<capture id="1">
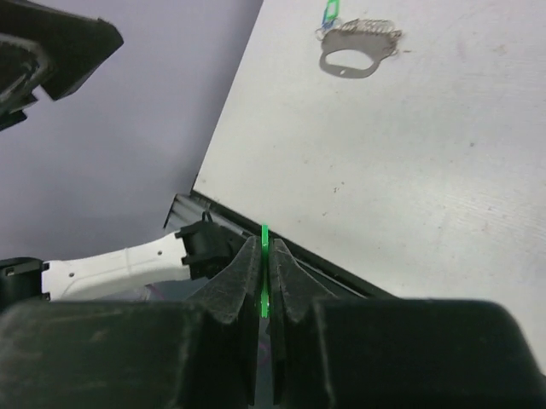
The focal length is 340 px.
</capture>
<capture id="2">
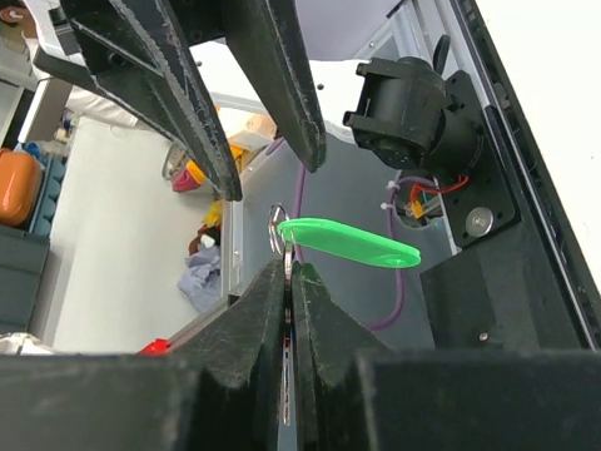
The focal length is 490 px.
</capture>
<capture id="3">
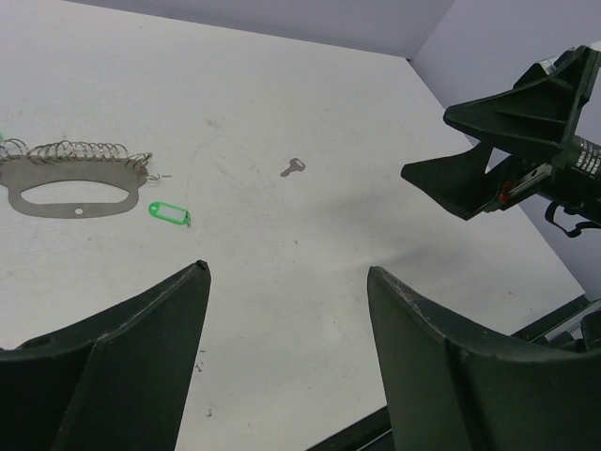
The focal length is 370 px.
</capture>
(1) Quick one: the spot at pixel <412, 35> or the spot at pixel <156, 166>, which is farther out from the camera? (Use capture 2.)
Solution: The farther one is the spot at pixel <156, 166>.
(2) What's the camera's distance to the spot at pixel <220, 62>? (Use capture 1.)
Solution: I'd say 78.1cm.
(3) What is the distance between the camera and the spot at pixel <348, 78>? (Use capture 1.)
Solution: About 56.9cm.
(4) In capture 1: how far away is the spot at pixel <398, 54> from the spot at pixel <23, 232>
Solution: That's roughly 71.8cm.
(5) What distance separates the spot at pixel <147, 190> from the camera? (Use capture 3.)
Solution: Roughly 44.4cm.
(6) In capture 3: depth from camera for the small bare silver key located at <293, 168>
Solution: The small bare silver key located at <293, 168> sits about 56.8cm away.
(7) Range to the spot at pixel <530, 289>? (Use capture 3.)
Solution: The spot at pixel <530, 289> sits about 64.6cm away.
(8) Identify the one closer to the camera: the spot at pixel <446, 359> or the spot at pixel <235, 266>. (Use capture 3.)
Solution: The nearer one is the spot at pixel <446, 359>.
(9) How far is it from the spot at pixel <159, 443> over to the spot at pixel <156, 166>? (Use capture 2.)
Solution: It comes to 294.7cm.
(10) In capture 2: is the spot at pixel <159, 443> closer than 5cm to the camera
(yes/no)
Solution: yes
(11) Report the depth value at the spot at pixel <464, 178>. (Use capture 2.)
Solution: 49.0cm, roughly.
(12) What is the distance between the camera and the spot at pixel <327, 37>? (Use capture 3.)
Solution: It's roughly 83.5cm from the lens.
